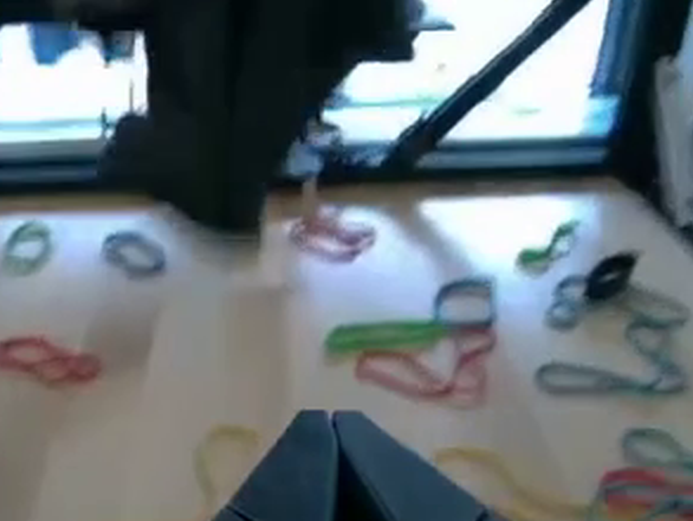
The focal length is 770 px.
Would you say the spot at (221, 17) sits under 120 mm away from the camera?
No.
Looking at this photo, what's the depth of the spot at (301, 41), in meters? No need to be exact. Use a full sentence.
The camera sees the spot at (301, 41) at a depth of 0.20 m.
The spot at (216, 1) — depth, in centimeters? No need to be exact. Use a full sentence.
The spot at (216, 1) sits 20 cm from the camera.
